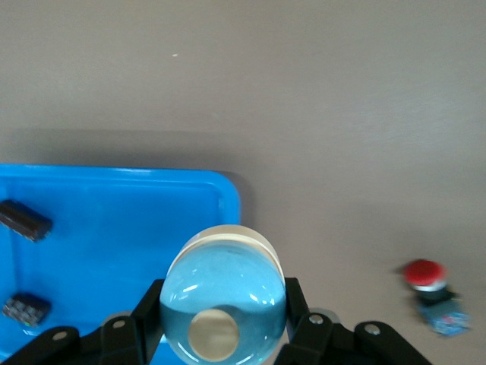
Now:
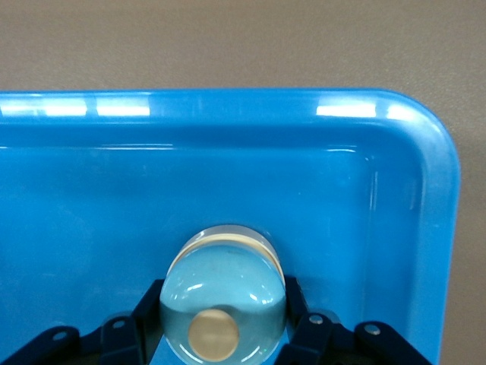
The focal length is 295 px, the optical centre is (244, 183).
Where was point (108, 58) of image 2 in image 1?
[115, 147]
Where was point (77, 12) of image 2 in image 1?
[103, 129]
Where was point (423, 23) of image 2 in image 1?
[238, 139]
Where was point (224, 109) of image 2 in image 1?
[155, 175]
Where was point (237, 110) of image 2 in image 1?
[160, 176]
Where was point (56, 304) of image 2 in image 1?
[90, 252]
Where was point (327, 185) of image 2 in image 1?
[203, 202]
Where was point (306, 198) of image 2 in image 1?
[195, 207]
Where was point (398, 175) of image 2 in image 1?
[223, 199]
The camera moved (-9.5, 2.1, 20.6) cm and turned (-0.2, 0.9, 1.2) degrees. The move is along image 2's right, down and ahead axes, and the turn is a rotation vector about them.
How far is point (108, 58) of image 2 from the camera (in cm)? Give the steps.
Match in image 1: (115, 147)
Lens distortion: small
With the camera's turn undone = (115, 147) rotated by (0.2, -0.9, -1.2) degrees = (109, 148)
Parallax in y = 148 - 58 = 90 px
Pixels from centre = 148 - 183 = -35 px
Depth = (focal length × move down - pixels from centre × move ahead) / parallax = (295 × 2.1 - (-35) × 20.6) / 90 = (619.5 - (-721)) / 90 = 1340.5 / 90 = 14.9 cm
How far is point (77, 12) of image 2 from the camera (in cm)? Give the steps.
Match in image 1: (103, 129)
Lens distortion: small
With the camera's turn undone = (103, 129) rotated by (0.2, -0.9, -1.2) degrees = (96, 131)
Parallax in y = 131 - 12 = 119 px
Pixels from centre = 131 - 183 = -52 px
Depth = (focal length × move down - pixels from centre × move ahead) / parallax = (295 × 2.1 - (-52) × 20.6) / 119 = (619.5 - (-1071.2)) / 119 = 1690.7 / 119 = 14.2 cm
